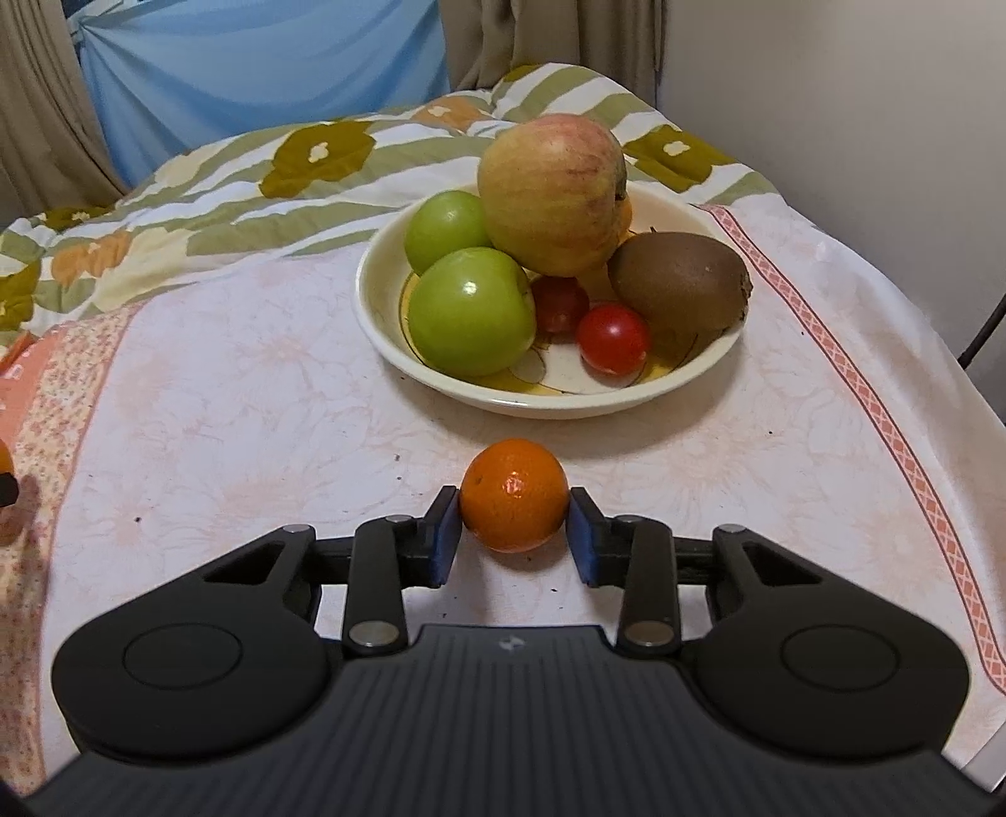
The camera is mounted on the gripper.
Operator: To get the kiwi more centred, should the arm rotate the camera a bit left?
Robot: no
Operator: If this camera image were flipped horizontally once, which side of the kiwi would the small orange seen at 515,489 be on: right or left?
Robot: right
